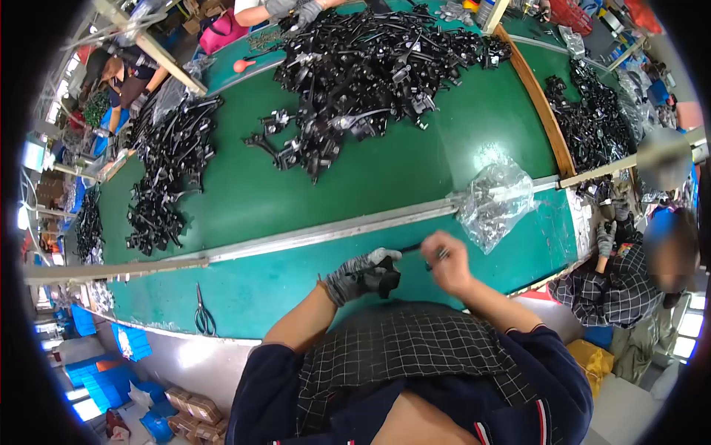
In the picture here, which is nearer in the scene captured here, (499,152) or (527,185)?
(527,185)

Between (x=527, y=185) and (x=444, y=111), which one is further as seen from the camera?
(x=444, y=111)

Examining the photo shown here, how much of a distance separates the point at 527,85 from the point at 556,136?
21.5cm

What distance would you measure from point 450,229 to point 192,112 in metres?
1.013

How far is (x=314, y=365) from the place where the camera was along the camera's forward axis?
8.26 inches

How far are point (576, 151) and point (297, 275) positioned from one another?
3.168 feet

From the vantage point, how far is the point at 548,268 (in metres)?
0.529

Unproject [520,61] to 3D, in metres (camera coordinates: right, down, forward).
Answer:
(0.549, -0.555, 0.535)

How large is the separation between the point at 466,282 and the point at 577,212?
625 millimetres

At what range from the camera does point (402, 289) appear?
45.3cm

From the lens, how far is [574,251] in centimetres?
52.2

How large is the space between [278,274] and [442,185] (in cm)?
51.4

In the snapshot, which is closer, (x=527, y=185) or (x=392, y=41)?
(x=527, y=185)

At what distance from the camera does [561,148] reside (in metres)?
0.523

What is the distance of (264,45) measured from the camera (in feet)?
2.195

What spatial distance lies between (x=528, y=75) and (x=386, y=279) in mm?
819

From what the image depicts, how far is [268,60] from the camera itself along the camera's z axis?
65.7cm

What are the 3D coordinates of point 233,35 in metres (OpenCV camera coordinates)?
(-0.803, -1.076, 0.847)

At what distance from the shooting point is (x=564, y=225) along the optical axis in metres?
0.536

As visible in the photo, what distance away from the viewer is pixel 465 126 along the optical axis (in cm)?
58.7

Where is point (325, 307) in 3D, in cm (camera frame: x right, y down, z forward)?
(-7.4, 16.1, 37.1)
